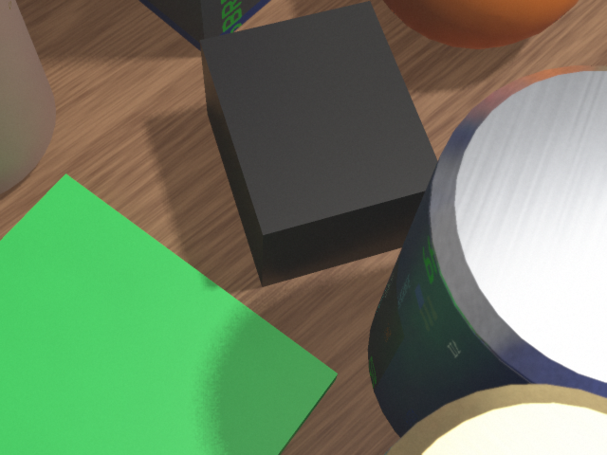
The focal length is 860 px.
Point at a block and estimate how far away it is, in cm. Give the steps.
Pixel: (316, 139)
Edges: (285, 21), (360, 258)
Size in the image = sqrt((360 - 285)^2 + (258 - 21)^2) = 249 px
True size: about 7.7 cm
Distance = focal length * true size / size in the image = 860 * 7.7 / 249 = 26.6 cm
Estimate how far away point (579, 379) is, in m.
0.152
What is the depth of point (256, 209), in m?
0.235
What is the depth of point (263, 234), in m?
0.232
